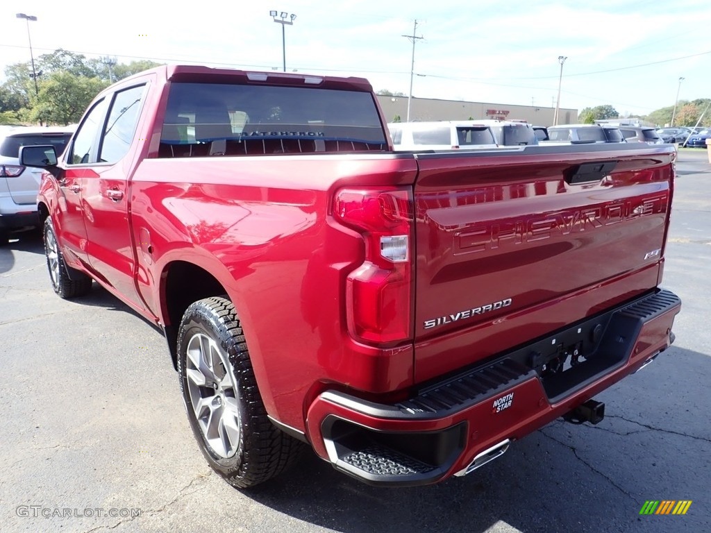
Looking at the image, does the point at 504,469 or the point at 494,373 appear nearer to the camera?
the point at 494,373

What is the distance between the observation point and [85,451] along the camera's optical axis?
2.98 metres

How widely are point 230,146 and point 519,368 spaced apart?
7.66ft

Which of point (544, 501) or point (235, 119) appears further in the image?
point (235, 119)

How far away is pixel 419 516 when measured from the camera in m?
2.46

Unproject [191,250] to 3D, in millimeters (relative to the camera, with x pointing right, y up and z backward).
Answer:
(-777, 74, -2502)

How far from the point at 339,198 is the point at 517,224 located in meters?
0.72

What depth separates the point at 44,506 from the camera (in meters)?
2.55

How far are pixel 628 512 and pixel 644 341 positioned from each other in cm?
82

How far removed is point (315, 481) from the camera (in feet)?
8.89

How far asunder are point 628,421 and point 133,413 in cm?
312

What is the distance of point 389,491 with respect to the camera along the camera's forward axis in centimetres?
267

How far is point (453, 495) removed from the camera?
2.61 m

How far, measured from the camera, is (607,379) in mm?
2461

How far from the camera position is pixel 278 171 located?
203 cm

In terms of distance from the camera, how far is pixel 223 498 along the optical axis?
8.50 ft

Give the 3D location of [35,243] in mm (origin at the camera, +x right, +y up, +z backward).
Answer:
(-5414, 382, -8953)

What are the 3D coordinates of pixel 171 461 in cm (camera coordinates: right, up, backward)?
(-101, -107, -289)

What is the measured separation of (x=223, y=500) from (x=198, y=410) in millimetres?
479

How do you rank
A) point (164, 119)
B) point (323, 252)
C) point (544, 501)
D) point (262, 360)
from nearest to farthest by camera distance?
point (323, 252) < point (262, 360) < point (544, 501) < point (164, 119)

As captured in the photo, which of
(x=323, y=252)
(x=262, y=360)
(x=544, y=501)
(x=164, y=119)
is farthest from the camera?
(x=164, y=119)

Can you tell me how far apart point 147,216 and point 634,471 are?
2965 mm

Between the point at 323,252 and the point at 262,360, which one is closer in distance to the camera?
the point at 323,252
